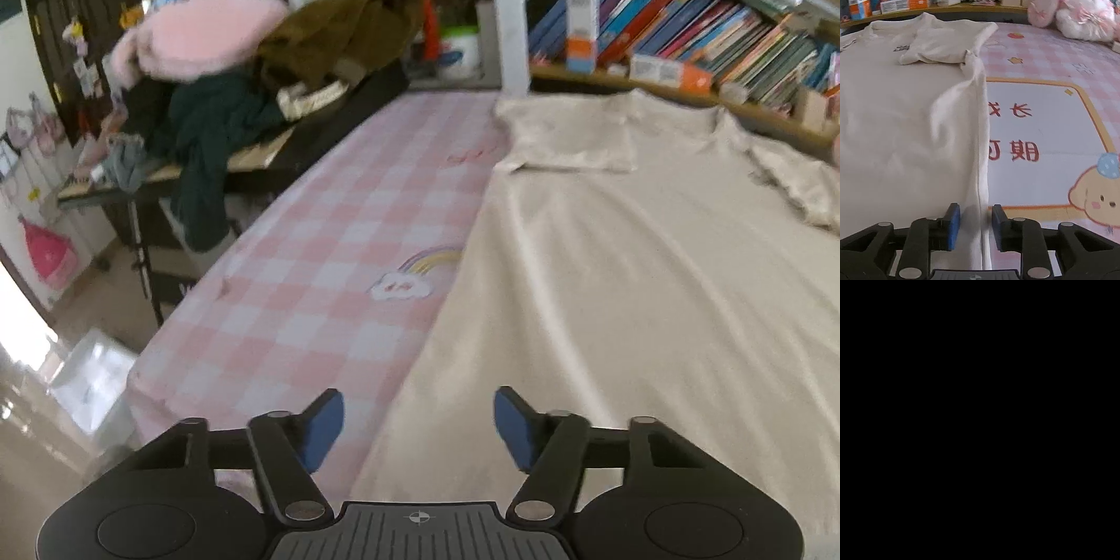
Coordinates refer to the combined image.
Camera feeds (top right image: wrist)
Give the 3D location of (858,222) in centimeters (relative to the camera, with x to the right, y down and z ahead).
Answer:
(-10.3, 6.8, 15.4)

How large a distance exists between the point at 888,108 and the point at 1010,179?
0.17m

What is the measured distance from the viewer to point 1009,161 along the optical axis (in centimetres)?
20.4

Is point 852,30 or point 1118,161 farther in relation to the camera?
point 852,30

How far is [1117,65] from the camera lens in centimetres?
38.3

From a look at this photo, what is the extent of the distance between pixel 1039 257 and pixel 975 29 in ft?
1.47

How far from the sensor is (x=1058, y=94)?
0.933ft

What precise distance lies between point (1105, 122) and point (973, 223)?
21.5 centimetres

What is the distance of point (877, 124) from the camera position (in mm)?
236

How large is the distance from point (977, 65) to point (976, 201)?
21.2 cm

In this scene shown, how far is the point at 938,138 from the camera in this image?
0.22m

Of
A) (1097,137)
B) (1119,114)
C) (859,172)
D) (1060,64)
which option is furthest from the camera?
(1060,64)

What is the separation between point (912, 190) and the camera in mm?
178

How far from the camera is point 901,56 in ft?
1.11

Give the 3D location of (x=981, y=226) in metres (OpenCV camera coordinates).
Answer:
(0.001, 0.056, 0.135)

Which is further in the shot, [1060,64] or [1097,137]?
[1060,64]

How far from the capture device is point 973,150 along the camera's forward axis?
20.6 cm
